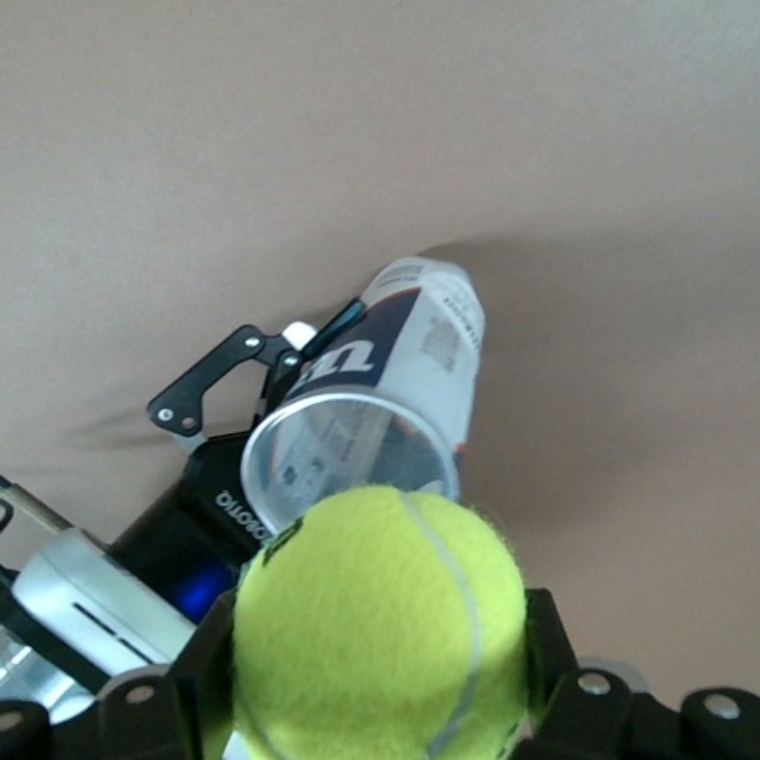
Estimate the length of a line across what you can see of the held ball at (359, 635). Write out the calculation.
Actual span ≈ 5.5 cm
Edges: (234, 635), (525, 635)
Span in the image = 525 − 234 = 291 px
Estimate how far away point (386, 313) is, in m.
0.295
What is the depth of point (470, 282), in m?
0.393
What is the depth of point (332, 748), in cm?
11.0
